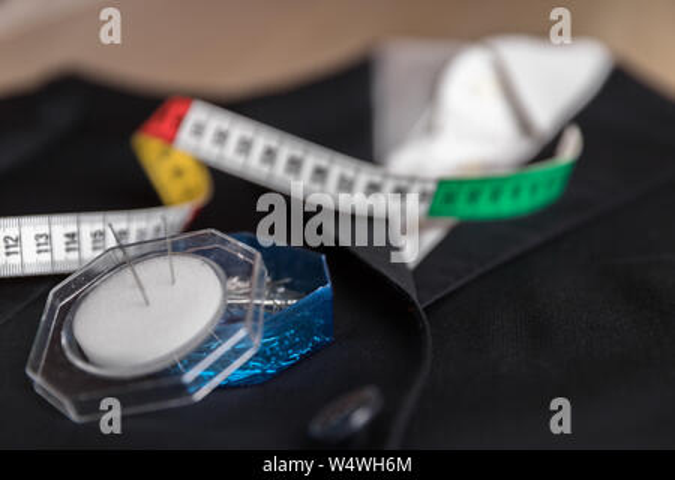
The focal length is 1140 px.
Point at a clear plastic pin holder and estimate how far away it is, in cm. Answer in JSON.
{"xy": [218, 353], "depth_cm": 34.4}
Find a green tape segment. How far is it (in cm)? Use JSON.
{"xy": [501, 192], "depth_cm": 45.5}
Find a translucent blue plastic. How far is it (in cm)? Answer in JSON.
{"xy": [293, 318], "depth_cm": 36.5}
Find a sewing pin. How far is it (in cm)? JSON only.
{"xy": [129, 264], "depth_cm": 36.8}
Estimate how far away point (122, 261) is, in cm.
38.1
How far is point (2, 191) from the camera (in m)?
0.496
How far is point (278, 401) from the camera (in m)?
0.362
